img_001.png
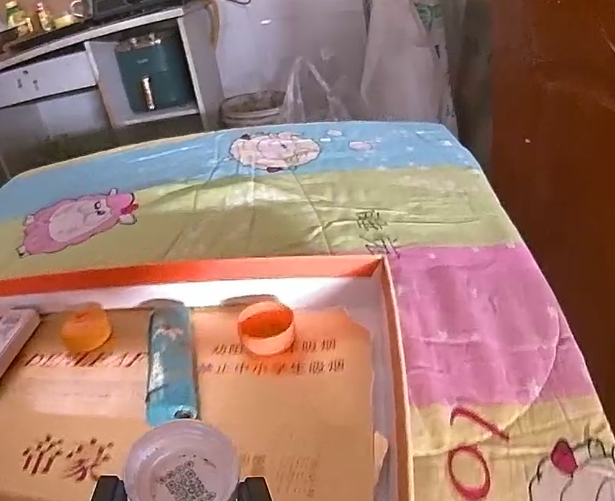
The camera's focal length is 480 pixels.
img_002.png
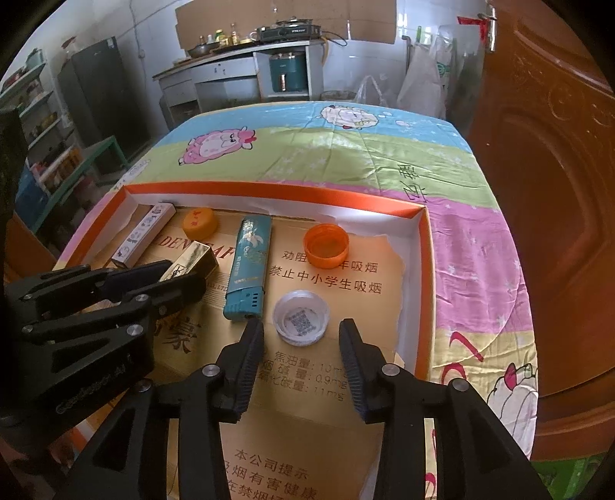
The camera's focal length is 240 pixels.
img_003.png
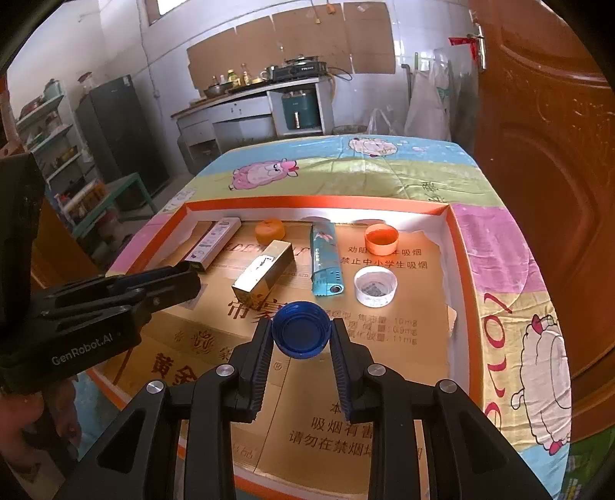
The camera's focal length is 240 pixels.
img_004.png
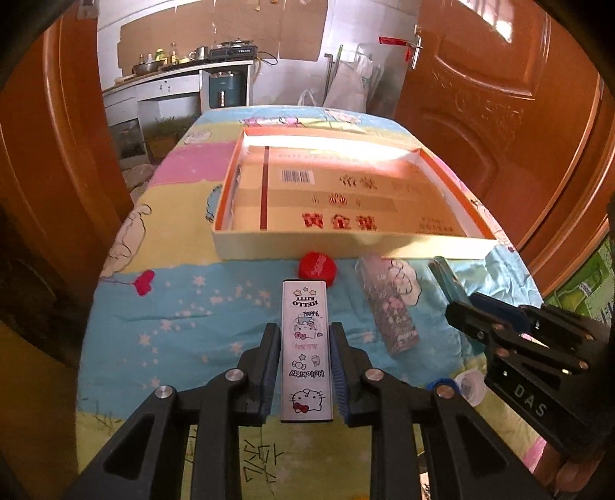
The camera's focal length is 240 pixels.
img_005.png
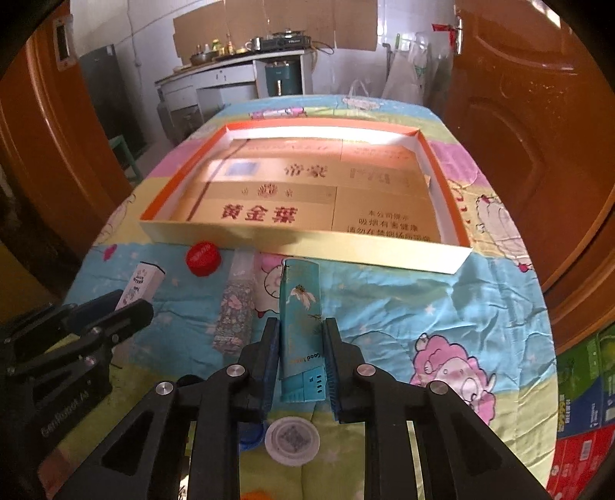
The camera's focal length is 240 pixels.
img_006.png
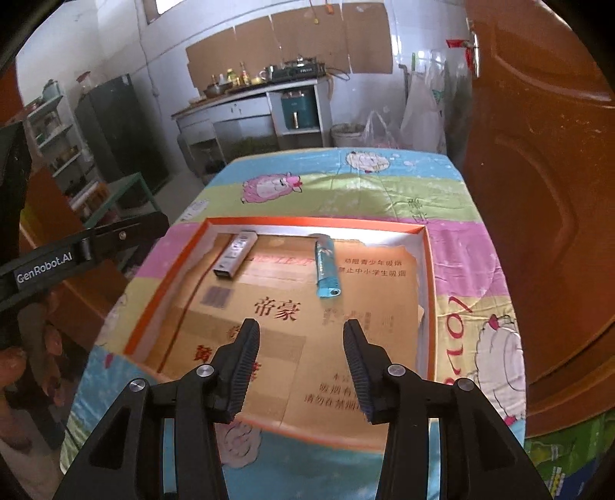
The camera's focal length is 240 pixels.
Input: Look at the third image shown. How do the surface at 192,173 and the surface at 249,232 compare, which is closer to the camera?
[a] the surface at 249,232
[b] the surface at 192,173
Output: [a]
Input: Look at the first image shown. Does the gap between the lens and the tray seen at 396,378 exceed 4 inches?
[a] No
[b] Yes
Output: [b]
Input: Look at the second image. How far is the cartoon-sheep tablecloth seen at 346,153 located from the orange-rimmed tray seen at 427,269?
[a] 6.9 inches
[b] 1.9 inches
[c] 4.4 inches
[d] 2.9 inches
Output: [a]
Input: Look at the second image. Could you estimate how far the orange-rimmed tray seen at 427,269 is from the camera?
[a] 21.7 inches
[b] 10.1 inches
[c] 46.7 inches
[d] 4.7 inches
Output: [d]
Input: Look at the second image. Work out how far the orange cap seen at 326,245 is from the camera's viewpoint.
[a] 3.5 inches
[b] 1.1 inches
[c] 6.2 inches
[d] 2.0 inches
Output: [c]
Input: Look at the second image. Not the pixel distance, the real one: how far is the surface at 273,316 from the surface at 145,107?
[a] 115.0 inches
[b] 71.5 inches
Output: [a]
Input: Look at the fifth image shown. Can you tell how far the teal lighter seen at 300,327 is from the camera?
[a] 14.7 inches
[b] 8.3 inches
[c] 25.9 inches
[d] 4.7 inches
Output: [d]
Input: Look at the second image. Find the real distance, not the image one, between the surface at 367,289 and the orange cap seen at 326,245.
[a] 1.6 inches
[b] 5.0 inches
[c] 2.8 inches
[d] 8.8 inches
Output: [a]
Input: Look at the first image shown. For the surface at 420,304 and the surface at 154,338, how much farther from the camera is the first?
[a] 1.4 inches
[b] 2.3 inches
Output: [a]
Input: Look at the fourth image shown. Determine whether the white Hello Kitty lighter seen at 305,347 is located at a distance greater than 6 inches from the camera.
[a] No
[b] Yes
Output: [a]
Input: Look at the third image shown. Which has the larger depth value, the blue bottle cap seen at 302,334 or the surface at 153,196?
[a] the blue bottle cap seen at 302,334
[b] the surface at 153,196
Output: [b]
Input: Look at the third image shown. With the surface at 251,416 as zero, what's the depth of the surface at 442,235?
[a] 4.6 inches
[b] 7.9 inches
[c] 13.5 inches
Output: [a]
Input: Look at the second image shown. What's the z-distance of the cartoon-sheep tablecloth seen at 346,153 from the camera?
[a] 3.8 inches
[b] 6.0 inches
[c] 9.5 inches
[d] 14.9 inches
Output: [c]
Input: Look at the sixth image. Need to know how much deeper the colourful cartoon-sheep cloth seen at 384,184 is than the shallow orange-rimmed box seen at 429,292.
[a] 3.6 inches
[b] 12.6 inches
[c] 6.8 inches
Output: [c]
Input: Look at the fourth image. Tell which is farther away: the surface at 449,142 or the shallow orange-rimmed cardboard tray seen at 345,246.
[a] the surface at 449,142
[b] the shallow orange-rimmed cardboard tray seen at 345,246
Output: [a]
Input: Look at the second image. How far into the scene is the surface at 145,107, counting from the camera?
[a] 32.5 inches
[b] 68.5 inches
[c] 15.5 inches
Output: [b]
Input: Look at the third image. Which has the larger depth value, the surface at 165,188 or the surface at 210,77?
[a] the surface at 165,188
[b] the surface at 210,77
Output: [a]
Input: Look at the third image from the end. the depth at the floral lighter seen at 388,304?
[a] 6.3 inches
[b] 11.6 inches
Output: [a]
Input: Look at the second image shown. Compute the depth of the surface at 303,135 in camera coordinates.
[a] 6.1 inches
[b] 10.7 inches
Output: [b]
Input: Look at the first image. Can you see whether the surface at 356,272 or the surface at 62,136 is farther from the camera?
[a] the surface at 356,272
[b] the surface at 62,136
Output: [b]
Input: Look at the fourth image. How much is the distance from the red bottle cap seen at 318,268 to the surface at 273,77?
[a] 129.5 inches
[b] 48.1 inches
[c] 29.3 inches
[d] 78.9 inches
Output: [d]
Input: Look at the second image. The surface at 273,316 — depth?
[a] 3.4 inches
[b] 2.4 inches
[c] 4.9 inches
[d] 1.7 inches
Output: [c]
